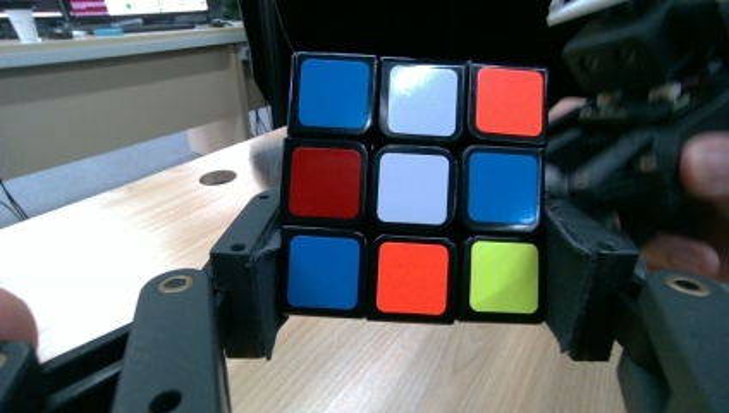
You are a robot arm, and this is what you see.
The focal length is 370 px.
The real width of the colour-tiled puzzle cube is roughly 2 inches.
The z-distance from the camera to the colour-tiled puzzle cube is 3 inches.
